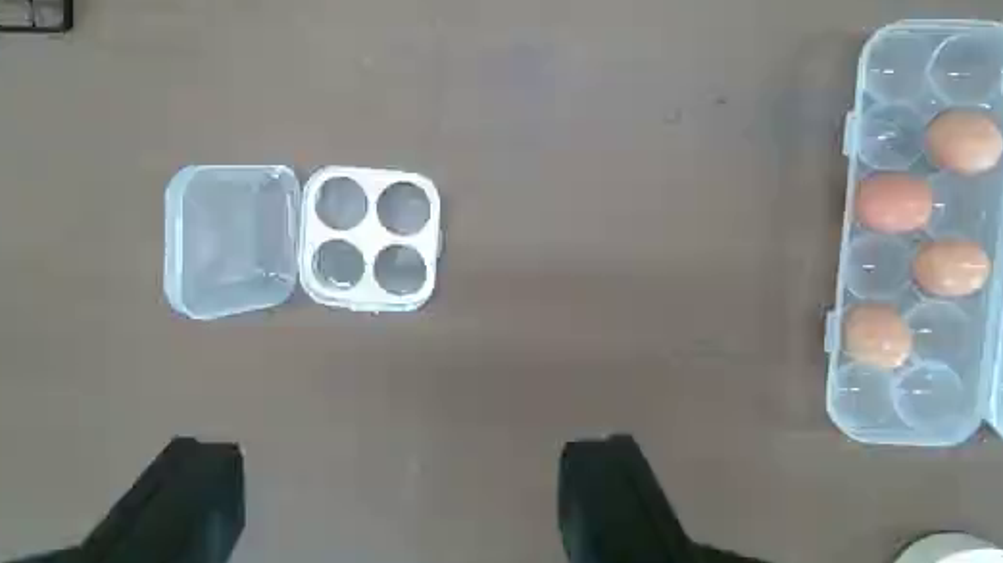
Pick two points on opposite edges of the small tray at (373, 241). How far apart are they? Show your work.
True size ~ 18.9 cm
Edge pixels: (166, 242), (440, 242)
Size in the image = 440 - 166 = 274 px
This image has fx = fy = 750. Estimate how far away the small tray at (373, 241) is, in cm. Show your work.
Distance from the camera = focal length * true size / size in the image = 750 * 18.9 / 274 = 51.7 cm
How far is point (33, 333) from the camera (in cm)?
60.5
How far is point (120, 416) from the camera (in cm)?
60.8
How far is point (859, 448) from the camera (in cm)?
57.8
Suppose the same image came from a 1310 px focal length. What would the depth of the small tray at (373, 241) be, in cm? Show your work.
Distance from the camera = focal length * true size / size in the image = 1310 * 18.9 / 274 = 90.4 cm
